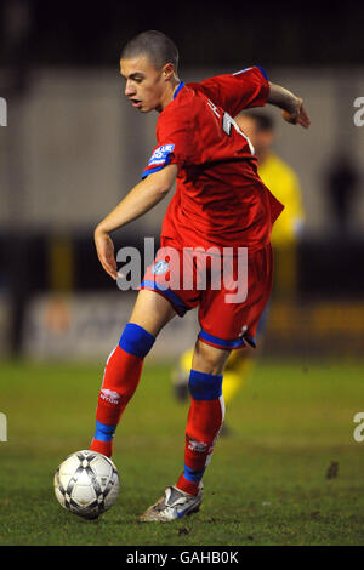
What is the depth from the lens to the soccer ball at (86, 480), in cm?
889.8
